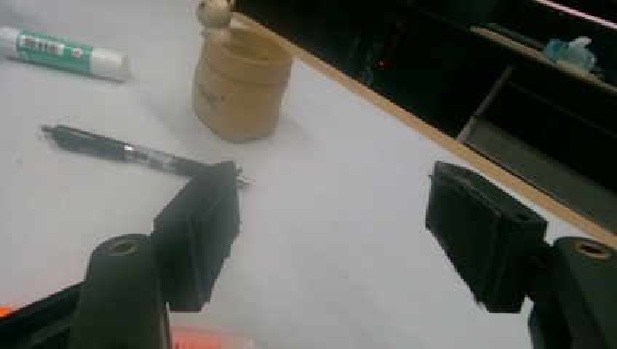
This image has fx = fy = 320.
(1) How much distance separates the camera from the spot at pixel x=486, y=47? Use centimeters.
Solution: 96.2 cm
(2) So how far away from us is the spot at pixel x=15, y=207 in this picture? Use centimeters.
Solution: 17.4 cm
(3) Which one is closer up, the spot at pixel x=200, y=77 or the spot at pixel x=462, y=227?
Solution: the spot at pixel x=462, y=227
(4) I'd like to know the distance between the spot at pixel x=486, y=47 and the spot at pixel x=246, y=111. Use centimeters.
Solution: 98.1 cm
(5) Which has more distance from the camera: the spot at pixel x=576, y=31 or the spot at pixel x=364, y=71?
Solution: the spot at pixel x=364, y=71
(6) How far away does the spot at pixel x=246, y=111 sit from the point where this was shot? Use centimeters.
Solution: 26.1 cm
